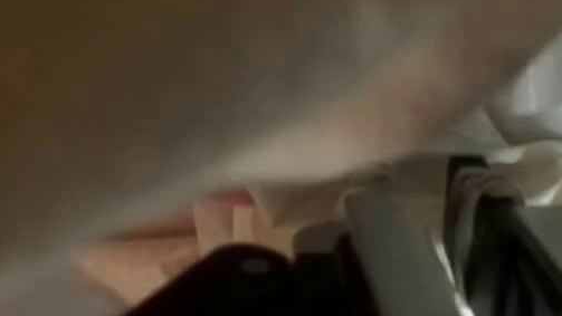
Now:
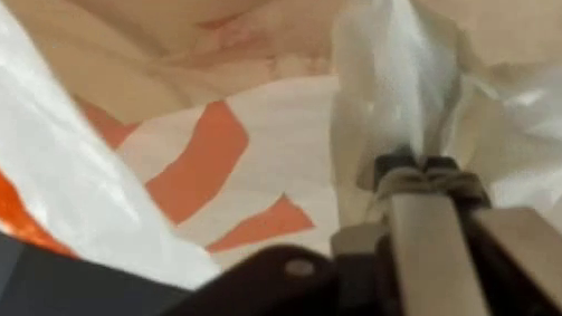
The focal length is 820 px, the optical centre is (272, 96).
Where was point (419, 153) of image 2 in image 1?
moved
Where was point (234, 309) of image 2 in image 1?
on the gripper
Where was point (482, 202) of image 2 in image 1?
on the gripper
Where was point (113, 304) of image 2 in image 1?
out of view
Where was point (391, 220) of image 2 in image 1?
on the gripper
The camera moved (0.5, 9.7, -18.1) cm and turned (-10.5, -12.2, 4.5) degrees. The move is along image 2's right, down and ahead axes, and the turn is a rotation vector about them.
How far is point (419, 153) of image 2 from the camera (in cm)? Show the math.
In image 1: it moved, so can't triangulate
Estimated depth ≈ 15.1 cm
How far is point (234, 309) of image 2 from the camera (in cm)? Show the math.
In image 1: it moves with the camera, so can't triangulate
Estimated depth ≈ 10.6 cm
